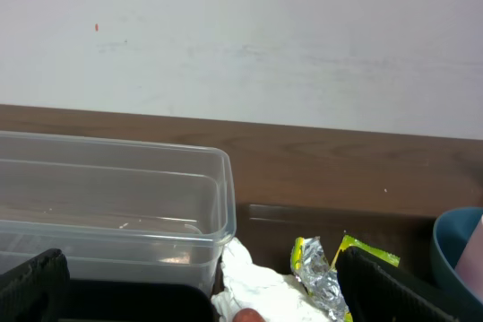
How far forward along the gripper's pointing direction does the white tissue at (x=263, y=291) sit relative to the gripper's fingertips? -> 4.3 inches
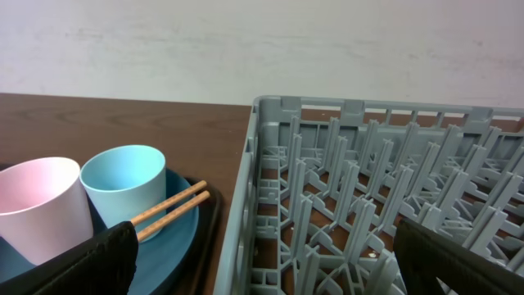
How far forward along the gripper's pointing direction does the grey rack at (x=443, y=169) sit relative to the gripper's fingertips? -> 10.7 inches
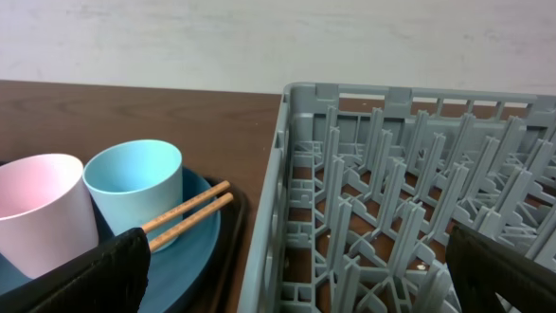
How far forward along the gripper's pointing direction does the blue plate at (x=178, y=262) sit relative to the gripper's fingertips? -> 5.1 inches
